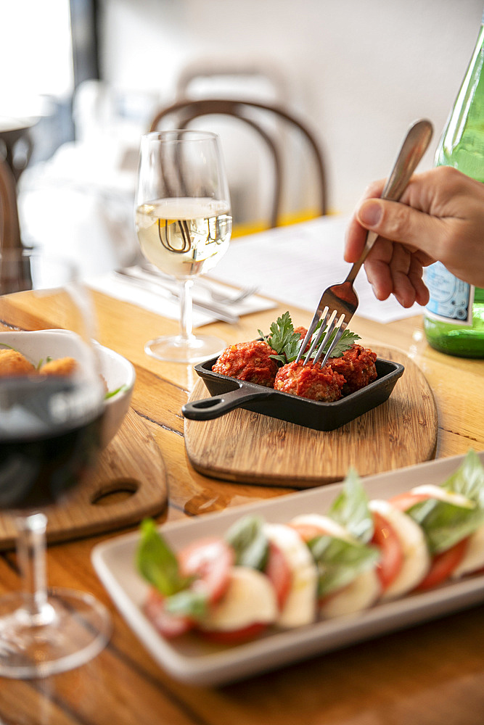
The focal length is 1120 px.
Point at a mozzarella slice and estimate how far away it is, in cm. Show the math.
Position in the image: (300, 576)
Edge pixels: (286, 525), (304, 623)
Apparent size = √((304 − 286)² + (623 − 525)²) = 100 px
Physical size ≈ 5.3 cm
Distance = focal length × physical size / apparent size = 1120 × 5.3 / 100 = 59.4 cm
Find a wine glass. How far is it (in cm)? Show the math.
Position in the image: (183, 225)
Edge pixels: (181, 131), (186, 362)
Apparent size = √((186 − 181)² + (362 − 131)²) = 231 px
Physical size ≈ 19.4 cm
Distance = focal length × physical size / apparent size = 1120 × 19.4 / 231 = 94.1 cm
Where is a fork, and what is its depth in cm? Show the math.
Position in the image: (345, 293)
Edge pixels: (308, 360), (426, 121)
Apparent size = √((426 − 308)² + (360 − 121)²) = 267 px
Physical size ≈ 21.1 cm
Distance = focal length × physical size / apparent size = 1120 × 21.1 / 267 = 88.5 cm
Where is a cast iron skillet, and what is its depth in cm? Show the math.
Position in the image: (286, 401)
Edge pixels: (183, 405), (388, 396)
Apparent size = √((388 − 183)² + (405 − 396)²) = 205 px
Physical size ≈ 14.6 cm
Distance = focal length × physical size / apparent size = 1120 × 14.6 / 205 = 79.8 cm
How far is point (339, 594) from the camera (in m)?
0.61
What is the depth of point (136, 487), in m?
0.75
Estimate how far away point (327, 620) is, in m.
0.61
